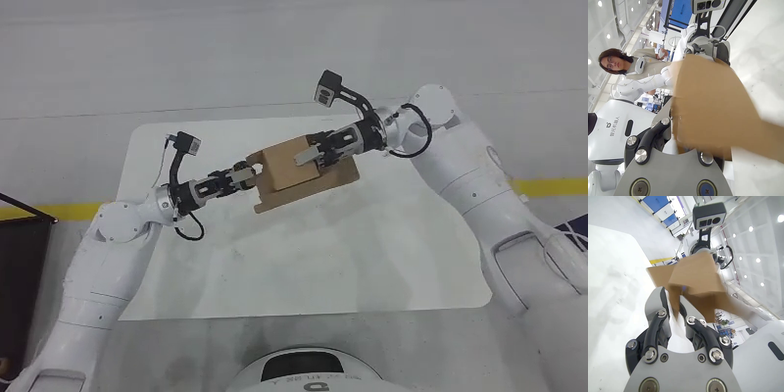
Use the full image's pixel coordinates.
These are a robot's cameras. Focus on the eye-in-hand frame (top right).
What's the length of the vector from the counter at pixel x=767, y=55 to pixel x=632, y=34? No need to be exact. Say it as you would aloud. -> six hundred thirty-five centimetres
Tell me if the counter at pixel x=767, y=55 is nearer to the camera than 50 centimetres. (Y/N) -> Y
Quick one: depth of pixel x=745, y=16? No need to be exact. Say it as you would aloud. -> forty-one centimetres
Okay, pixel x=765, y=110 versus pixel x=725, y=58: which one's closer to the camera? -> pixel x=725, y=58
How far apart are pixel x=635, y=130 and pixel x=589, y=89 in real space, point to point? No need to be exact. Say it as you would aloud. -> four hundred sixty-eight centimetres
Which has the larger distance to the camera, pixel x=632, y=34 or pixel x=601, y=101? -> pixel x=632, y=34
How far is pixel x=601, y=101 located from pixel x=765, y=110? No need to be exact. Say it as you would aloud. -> five hundred seventeen centimetres
